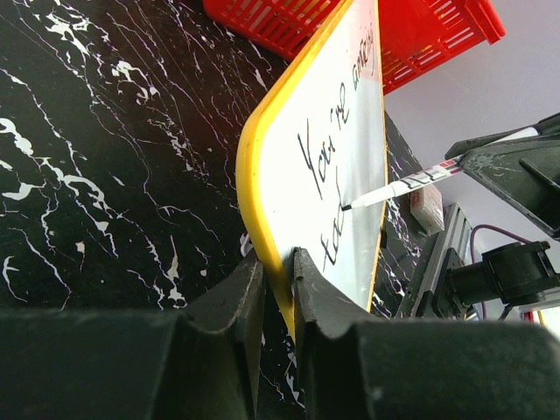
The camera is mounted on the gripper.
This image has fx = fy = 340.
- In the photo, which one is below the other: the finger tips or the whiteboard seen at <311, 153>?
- the finger tips
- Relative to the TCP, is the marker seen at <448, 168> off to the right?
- yes
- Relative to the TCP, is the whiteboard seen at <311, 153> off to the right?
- yes
